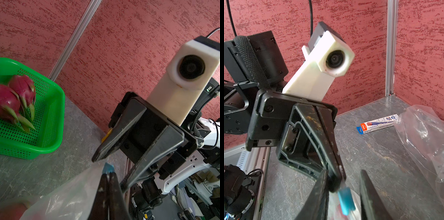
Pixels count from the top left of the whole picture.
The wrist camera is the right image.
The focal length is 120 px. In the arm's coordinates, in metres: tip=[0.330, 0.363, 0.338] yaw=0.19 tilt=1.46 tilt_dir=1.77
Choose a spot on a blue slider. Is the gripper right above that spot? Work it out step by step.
Blue slider: at (346, 200)
Going straight down, the gripper lands at: (344, 178)
Offset right in the image ≈ 0.001 m
Offset up in the image ≈ -0.012 m
Image right, in the arm's axes = (cos(yaw), sin(yaw)) = (cos(0.19), sin(0.19)) = (0.982, 0.189)
Image up, in the arm's axes = (-sin(yaw), cos(yaw)) = (-0.189, 0.982)
Move = offset right · image right + offset up · image up = 0.001 · (0.982, 0.189) + (-0.012) · (-0.189, 0.982) = (0.003, -0.012) m
New position = tip + move = (0.330, 0.363) + (0.003, -0.012) = (0.333, 0.351) m
Length of the move = √(0.003² + (-0.012)²) = 0.012 m
Lined up (within 0.02 m)? 0.012 < 0.02, so yes
